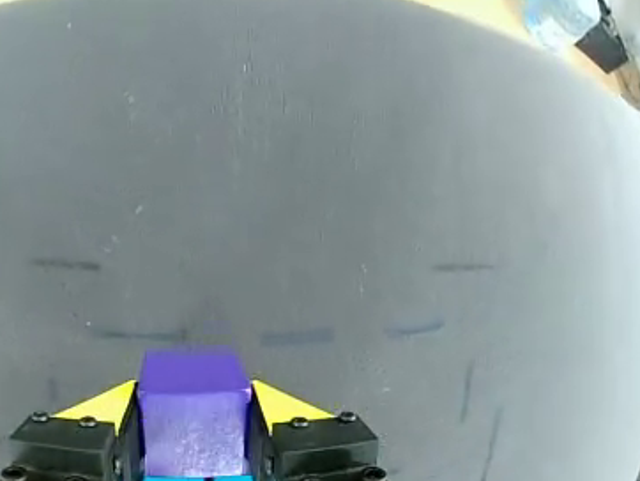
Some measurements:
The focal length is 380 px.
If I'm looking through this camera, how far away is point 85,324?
About 0.15 m
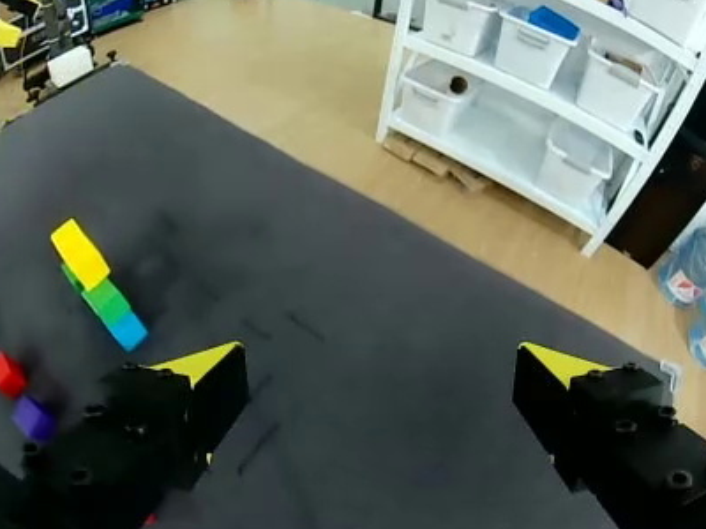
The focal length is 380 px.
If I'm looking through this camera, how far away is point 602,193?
About 1.35 m
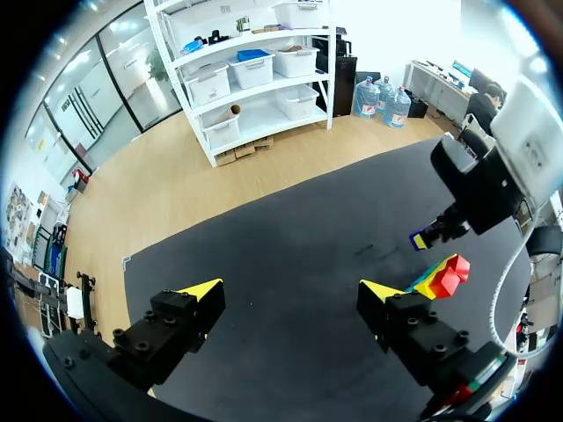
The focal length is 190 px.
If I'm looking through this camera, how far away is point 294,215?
About 0.36 m
